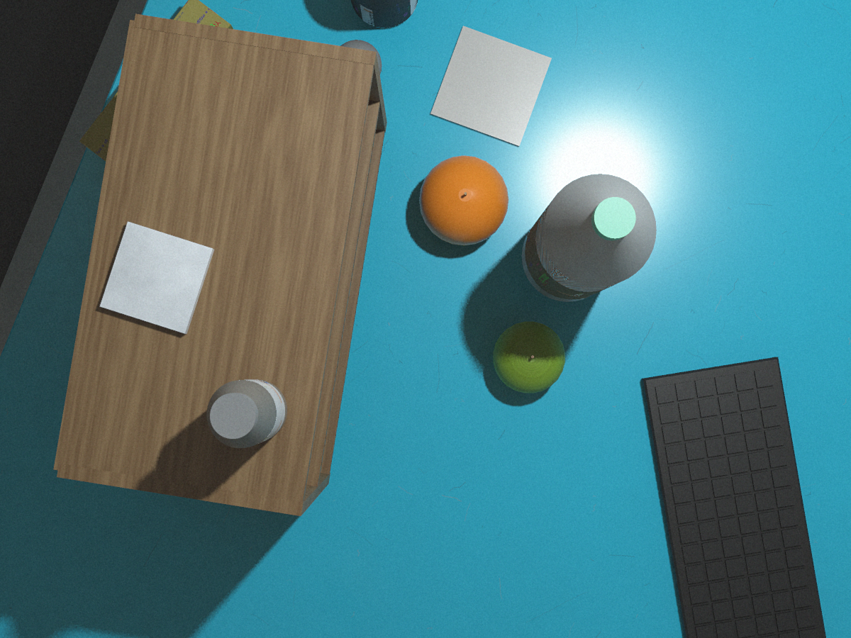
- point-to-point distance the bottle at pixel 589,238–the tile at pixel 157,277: 32.2 cm.
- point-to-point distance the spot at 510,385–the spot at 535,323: 6.1 cm.
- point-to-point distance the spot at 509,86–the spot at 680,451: 38.5 cm.
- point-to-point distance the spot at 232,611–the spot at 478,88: 55.2 cm.
